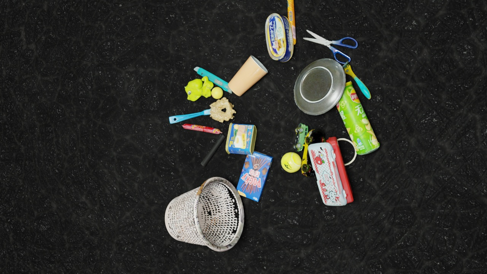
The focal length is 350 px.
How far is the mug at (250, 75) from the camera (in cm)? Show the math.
Edge pixels: (232, 91), (261, 62)
Actual span: about 13.4 cm
Span in the image = sqrt((261 - 232)^2 + (91 - 62)^2) = 41 px
Distance from the camera = focal length * actual span / span in the image = 350 * 13.4 / 41 = 114.4 cm
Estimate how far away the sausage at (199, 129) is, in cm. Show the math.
Edge pixels: (182, 125), (221, 132)
Actual span: about 14.0 cm
Span in the image = sqrt((221 - 182)^2 + (132 - 125)^2) = 40 px
Distance from the camera = focal length * actual span / span in the image = 350 * 14.0 / 40 = 122.5 cm
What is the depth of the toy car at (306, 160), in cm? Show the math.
Edge pixels: (318, 129), (303, 175)
Actual span: about 14.9 cm
Span in the image = sqrt((318 - 303)^2 + (175 - 129)^2) = 48 px
Distance from the camera = focal length * actual span / span in the image = 350 * 14.9 / 48 = 108.6 cm
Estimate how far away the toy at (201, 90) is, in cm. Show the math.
Edge pixels: (185, 91), (213, 84)
Actual span: about 10.1 cm
Span in the image = sqrt((213 - 185)^2 + (91 - 84)^2) = 29 px
Distance from the camera = focal length * actual span / span in the image = 350 * 10.1 / 29 = 121.9 cm
